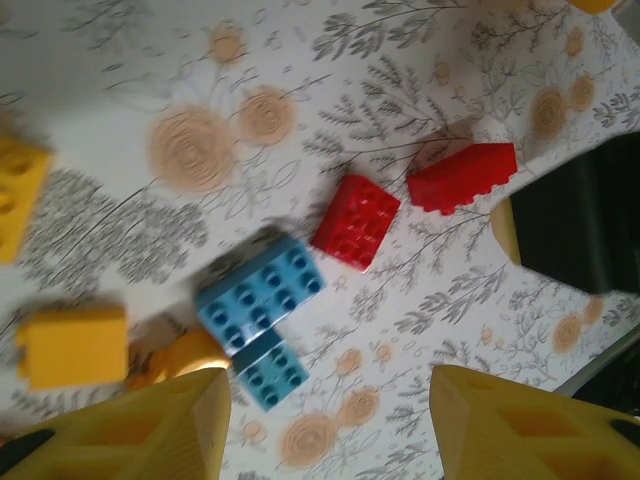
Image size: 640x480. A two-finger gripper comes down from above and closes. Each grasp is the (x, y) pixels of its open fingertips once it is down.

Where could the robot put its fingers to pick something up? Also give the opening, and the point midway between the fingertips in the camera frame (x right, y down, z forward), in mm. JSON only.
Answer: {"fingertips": [[301, 187], [399, 242]], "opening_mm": 76, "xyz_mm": [18, -14, 231]}

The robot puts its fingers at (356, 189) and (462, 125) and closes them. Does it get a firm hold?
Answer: No

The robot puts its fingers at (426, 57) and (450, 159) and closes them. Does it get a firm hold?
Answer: No

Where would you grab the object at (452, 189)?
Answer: [[444, 143], [460, 209]]

